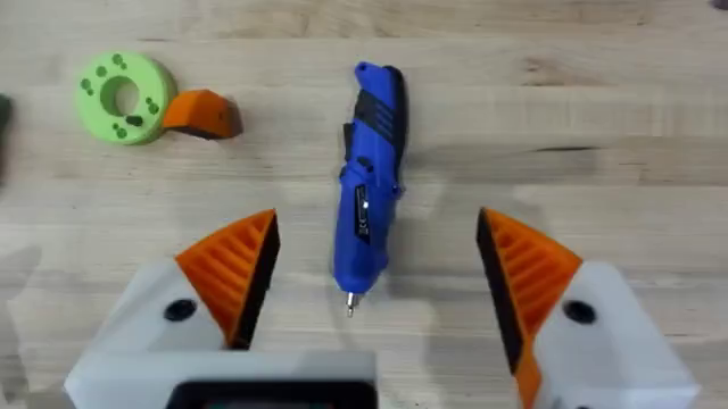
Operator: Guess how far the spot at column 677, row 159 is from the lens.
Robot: ~38.0 centimeters
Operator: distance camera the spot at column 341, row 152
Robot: ~39.6 centimeters
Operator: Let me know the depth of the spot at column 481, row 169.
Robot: ~39.0 centimeters
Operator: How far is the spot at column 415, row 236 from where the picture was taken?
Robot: ~39.5 centimeters
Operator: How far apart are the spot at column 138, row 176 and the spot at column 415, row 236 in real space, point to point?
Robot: ~27.7 centimeters
